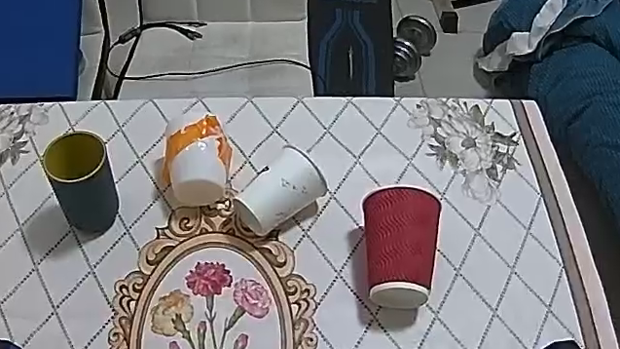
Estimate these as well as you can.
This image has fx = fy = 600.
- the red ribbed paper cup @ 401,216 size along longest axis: 12.4 centimeters
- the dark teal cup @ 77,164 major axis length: 11.8 centimeters
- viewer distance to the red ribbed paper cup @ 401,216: 60.0 centimeters
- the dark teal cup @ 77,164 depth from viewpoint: 63.5 centimeters
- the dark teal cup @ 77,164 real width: 6.5 centimeters
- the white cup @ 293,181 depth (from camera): 64.4 centimeters
